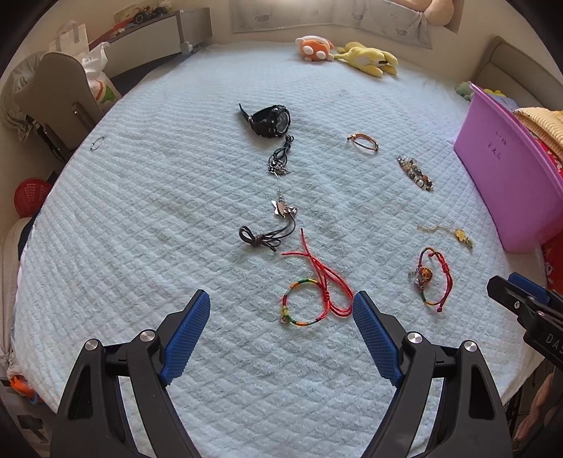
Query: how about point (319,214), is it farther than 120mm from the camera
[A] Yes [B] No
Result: [A]
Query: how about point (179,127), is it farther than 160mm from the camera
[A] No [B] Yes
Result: [B]
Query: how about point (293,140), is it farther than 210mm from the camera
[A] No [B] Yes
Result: [B]
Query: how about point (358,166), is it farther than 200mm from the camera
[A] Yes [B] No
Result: [A]
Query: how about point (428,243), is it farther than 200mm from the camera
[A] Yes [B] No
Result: [A]
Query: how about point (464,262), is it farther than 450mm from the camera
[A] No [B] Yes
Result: [A]
